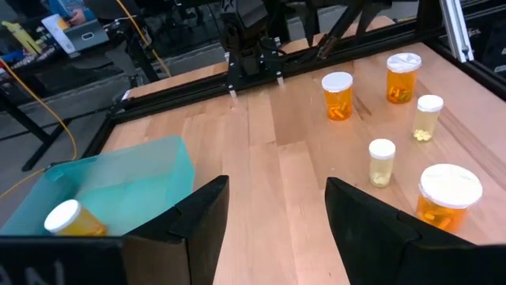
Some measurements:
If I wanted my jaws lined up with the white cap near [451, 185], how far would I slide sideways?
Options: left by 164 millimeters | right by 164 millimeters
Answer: right by 164 millimeters
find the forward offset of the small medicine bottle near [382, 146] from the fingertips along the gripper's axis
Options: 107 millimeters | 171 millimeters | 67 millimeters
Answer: 171 millimeters
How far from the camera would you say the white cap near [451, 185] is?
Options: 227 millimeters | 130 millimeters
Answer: 227 millimeters
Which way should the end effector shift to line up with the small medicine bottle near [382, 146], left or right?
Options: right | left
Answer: right
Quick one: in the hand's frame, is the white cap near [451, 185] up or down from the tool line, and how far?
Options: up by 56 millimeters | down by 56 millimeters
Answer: down by 56 millimeters
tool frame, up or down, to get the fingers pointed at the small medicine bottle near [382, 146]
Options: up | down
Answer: down
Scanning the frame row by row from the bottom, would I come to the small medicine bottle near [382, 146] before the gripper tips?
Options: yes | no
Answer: no
